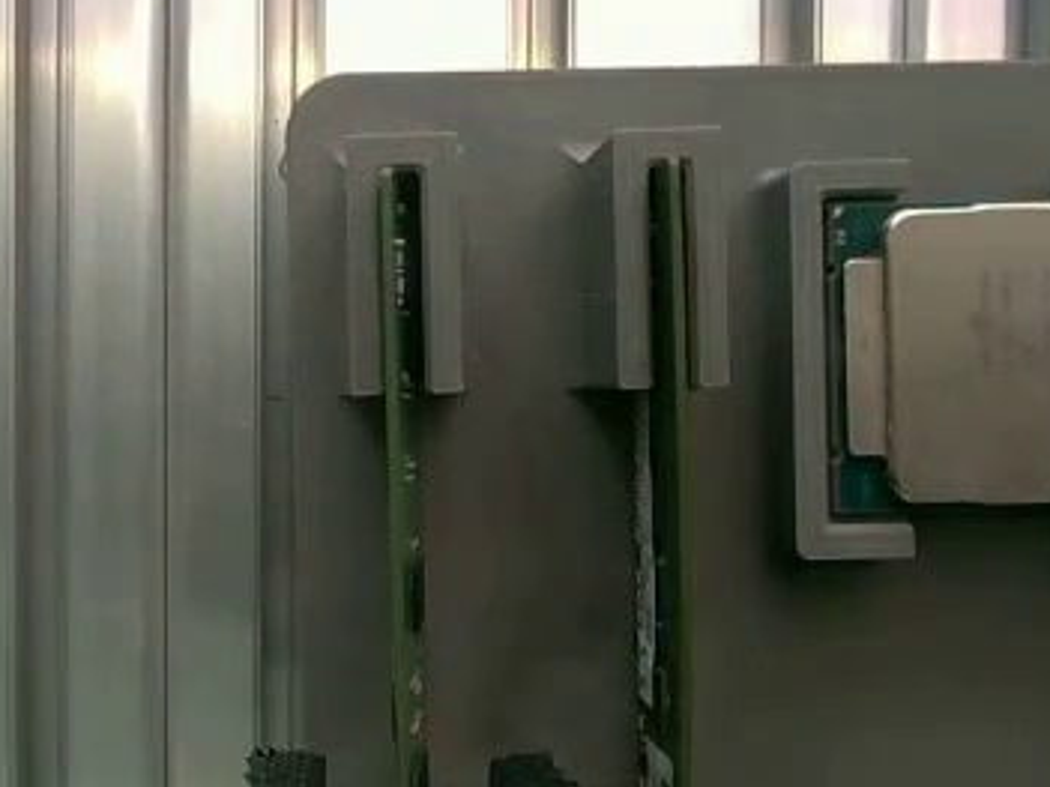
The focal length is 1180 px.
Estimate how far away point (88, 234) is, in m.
0.186
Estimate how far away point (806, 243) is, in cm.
17.1
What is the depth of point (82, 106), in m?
0.185
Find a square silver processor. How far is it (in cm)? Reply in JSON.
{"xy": [1015, 300], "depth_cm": 16.7}
